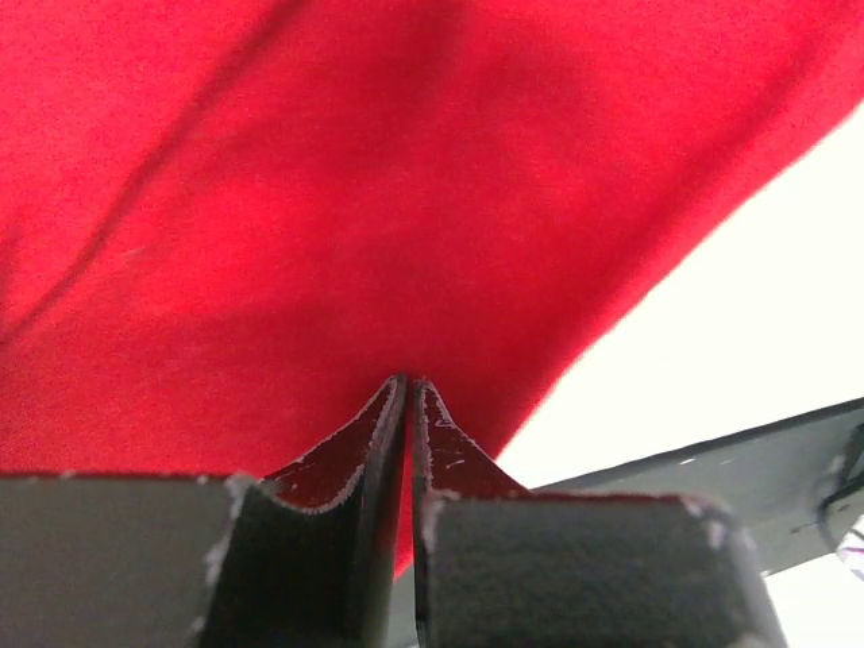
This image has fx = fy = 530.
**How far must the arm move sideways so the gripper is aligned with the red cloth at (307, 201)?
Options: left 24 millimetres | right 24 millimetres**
left 24 millimetres

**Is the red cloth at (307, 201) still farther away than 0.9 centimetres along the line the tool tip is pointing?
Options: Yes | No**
Yes

